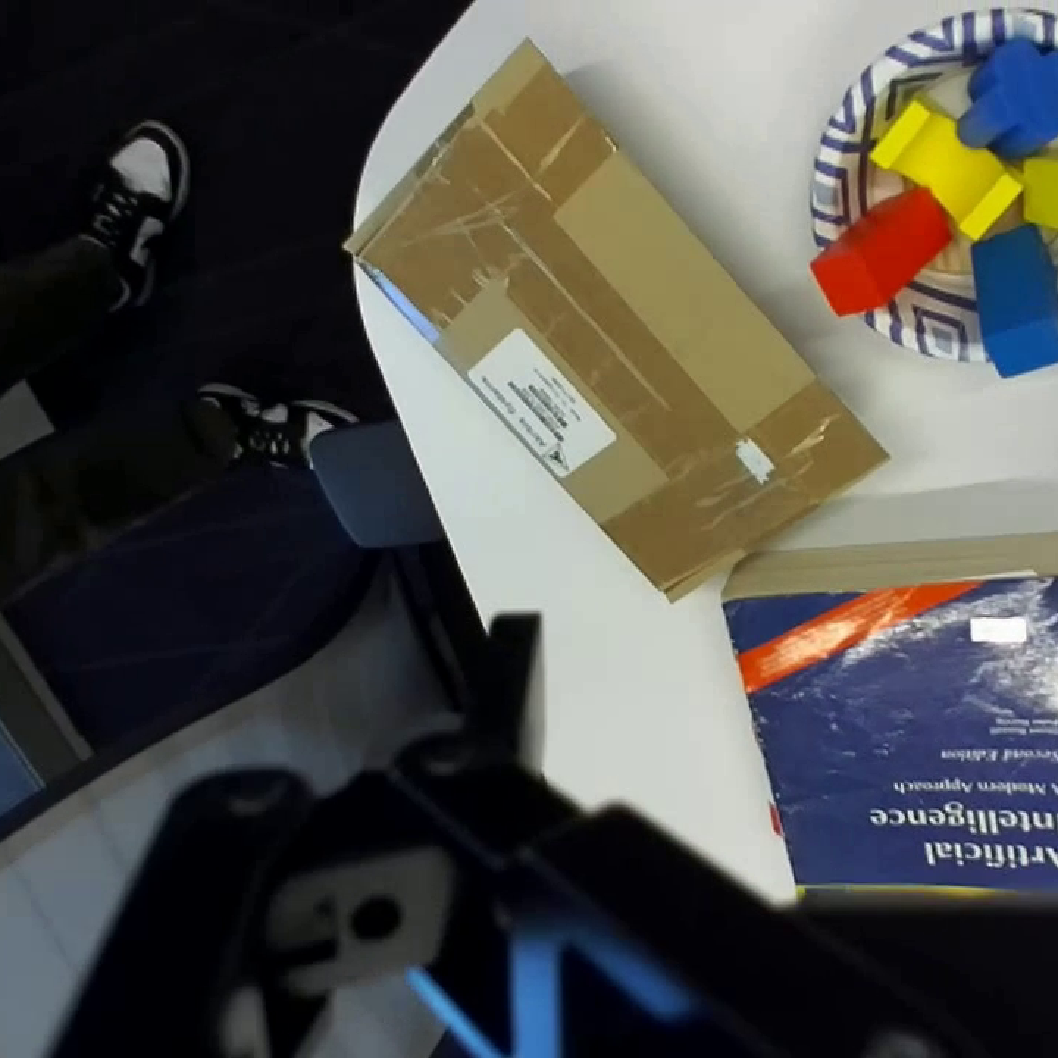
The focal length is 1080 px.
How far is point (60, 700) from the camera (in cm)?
231.4
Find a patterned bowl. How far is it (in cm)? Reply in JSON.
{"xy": [839, 177], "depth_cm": 48.8}
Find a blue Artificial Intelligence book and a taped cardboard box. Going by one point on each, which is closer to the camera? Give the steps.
Blue Artificial Intelligence book: at (927, 735), depth: about 62.1 cm
Taped cardboard box: at (619, 324), depth: about 52.8 cm
Compare the depths: 52.8 < 62.1
Answer: taped cardboard box
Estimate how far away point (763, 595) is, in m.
0.608
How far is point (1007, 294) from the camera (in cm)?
47.5
